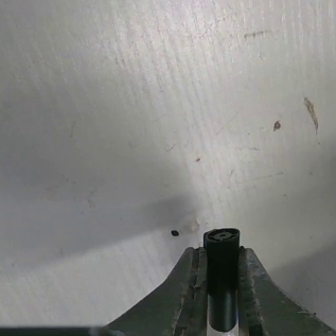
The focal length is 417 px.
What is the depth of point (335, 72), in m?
0.169
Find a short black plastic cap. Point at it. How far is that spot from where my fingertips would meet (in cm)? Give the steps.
Where the fingertips would meet: pixel (224, 257), depth ≈ 14.9 cm
Short black plastic cap: pixel (220, 240), depth ≈ 13.3 cm
Ahead = object depth - fingertip depth = 13.3 - 14.9 = -1.6 cm
Right of the fingertips ≈ -0.1 cm
Down from the fingertips ≈ -0.7 cm
Distance = √(ahead² + right² + down²) = √((-1.6)² + (-0.1)² + (-0.7)²) = 1.7 cm
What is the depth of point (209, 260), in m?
0.133
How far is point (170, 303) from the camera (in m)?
0.092
